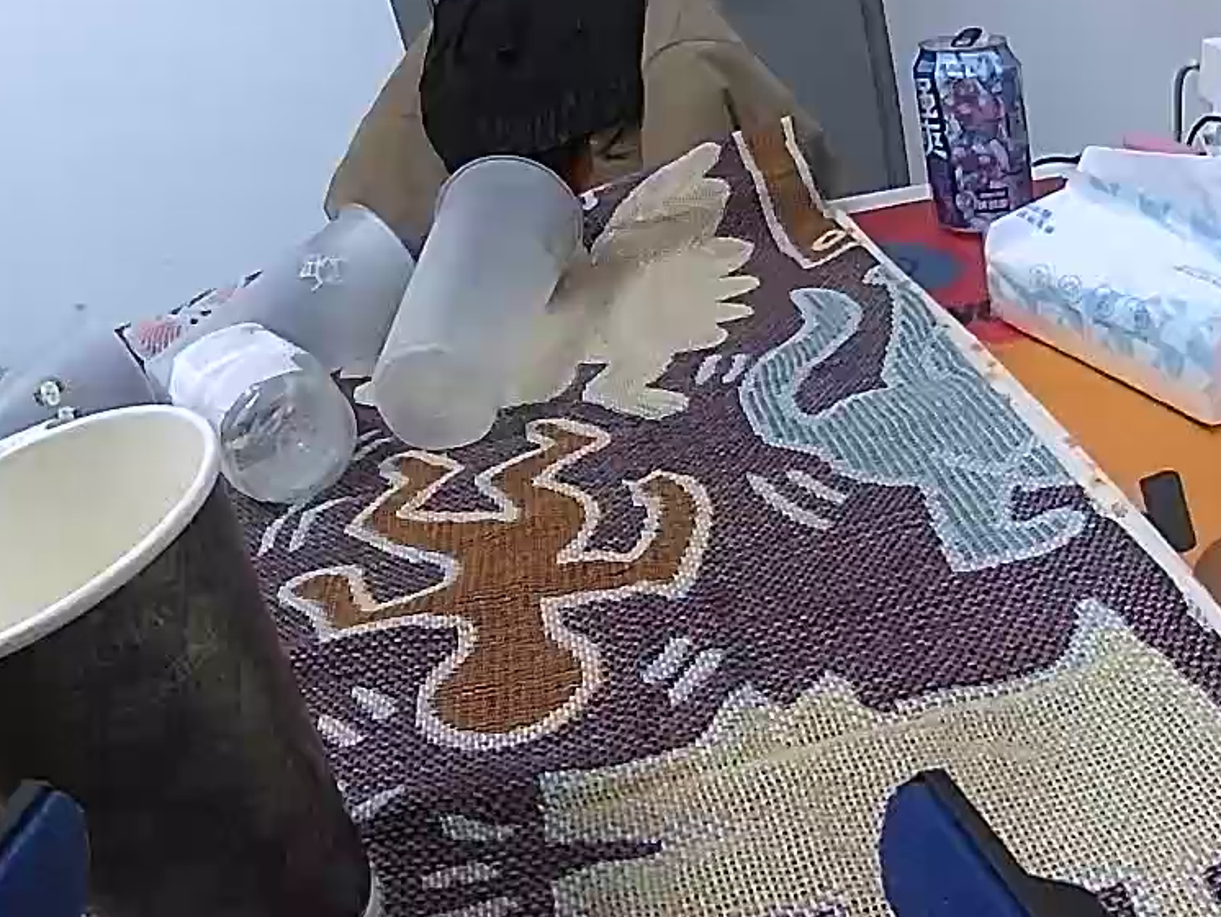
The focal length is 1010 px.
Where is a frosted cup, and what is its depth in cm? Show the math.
Position in the image: (501, 239)
Opposite edges: (412, 280), (529, 324)
Span in pixels = √((529 − 412)² + (324 − 280)²) = 125 px
True span ≈ 6.3 cm
Distance from the camera = focal length × true span ÷ span in pixels = 1010 × 6.3 ÷ 125 = 50.9 cm
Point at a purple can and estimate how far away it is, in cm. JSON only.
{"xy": [966, 77], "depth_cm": 47.7}
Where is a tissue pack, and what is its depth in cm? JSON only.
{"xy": [1148, 269], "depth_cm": 33.1}
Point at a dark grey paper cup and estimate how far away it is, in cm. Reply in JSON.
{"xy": [66, 624], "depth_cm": 15.2}
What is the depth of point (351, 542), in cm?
41.4
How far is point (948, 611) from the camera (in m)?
0.28
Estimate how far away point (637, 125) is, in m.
1.00
